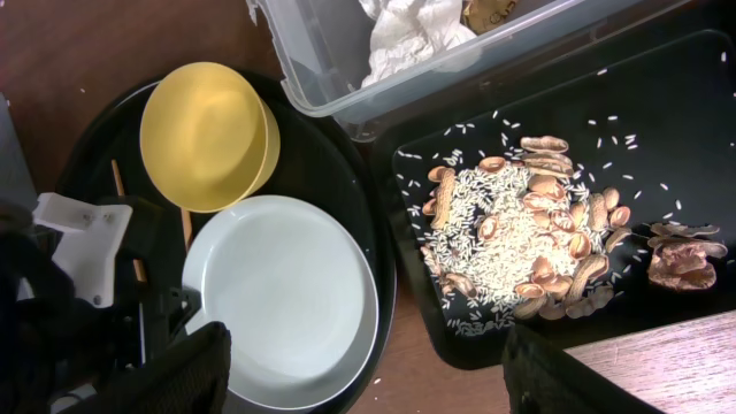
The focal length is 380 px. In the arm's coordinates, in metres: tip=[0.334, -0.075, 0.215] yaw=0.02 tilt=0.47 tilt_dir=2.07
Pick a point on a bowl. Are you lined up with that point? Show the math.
Bowl: pixel (211, 143)
Where the gripper would land: (426, 244)
Error right in the picture ~ -0.195 m
Error up in the picture ~ 0.087 m
Picture right, in the arm's axes = (cos(yaw), sin(yaw)) = (cos(0.02), sin(0.02)) = (1.000, 0.020)
Picture up, in the arm's axes = (-sin(yaw), cos(yaw)) = (-0.020, 1.000)
Move = error right * picture right + error up * picture up = -0.195 * (1.000, 0.020) + 0.087 * (-0.020, 1.000) = (-0.197, 0.083) m
Goal = tip + move = (0.334, -0.075) + (-0.197, 0.083) = (0.137, 0.008) m
Distance to move = sqrt((-0.197)**2 + 0.083**2) = 0.214 m
Lined up (within 0.02 m)? 0.214 >= 0.02, so no
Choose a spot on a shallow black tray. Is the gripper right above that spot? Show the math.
Shallow black tray: pixel (665, 86)
Where the gripper would land: (426, 244)
Error right in the picture ~ 0.167 m
Error up in the picture ~ 0.117 m
Picture right, in the arm's axes = (cos(yaw), sin(yaw)) = (cos(0.02), sin(0.02)) = (1.000, 0.020)
Picture up, in the arm's axes = (-sin(yaw), cos(yaw)) = (-0.020, 1.000)
Move = error right * picture right + error up * picture up = 0.167 * (1.000, 0.020) + 0.117 * (-0.020, 1.000) = (0.165, 0.120) m
Goal = tip + move = (0.334, -0.075) + (0.165, 0.120) = (0.499, 0.045) m
Distance to move = sqrt(0.165**2 + 0.120**2) = 0.204 m
Lined up (within 0.02 m)? 0.204 >= 0.02, so no
